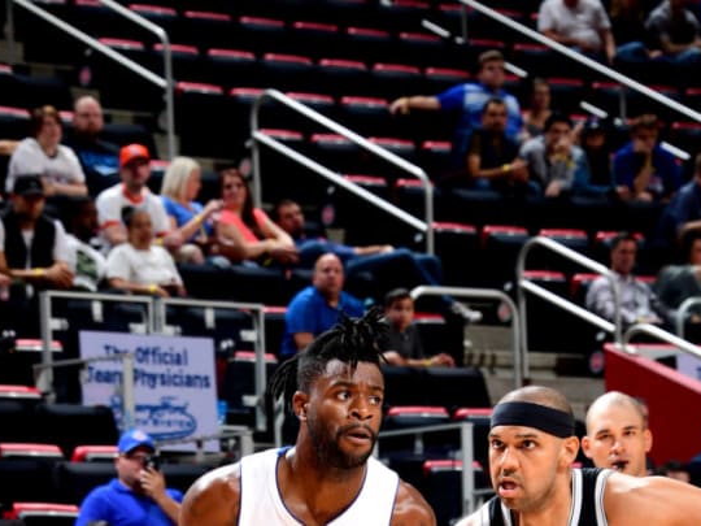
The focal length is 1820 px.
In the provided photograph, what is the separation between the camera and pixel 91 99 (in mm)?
12819

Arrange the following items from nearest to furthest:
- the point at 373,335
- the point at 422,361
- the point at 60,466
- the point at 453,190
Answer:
the point at 373,335 < the point at 60,466 < the point at 422,361 < the point at 453,190

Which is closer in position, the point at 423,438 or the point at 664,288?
the point at 423,438

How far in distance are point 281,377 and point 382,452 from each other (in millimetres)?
5070

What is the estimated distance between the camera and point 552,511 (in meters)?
4.98

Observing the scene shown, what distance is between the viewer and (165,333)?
10.9 m

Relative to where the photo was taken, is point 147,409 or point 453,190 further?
point 453,190

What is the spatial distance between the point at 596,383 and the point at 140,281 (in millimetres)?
3682

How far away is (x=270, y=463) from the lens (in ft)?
18.5

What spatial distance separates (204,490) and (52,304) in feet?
19.0

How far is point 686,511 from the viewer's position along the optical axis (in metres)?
4.90

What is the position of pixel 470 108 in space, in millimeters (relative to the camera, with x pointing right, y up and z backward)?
(994, 1280, -15075)

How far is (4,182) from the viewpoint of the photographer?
1248 centimetres

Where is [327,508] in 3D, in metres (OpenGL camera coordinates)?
(-0.07, -0.75, -5.53)

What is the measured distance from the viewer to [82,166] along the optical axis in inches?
503

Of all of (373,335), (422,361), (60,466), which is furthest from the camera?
(422,361)

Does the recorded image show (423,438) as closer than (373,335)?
No

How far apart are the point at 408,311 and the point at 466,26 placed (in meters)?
6.73

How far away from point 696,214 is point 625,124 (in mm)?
2213

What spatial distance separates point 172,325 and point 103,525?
304 centimetres

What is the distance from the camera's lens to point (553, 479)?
499 centimetres

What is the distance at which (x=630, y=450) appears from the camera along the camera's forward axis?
22.4 ft

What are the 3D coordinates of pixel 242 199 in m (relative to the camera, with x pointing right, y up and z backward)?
(-0.75, 0.44, -12.58)
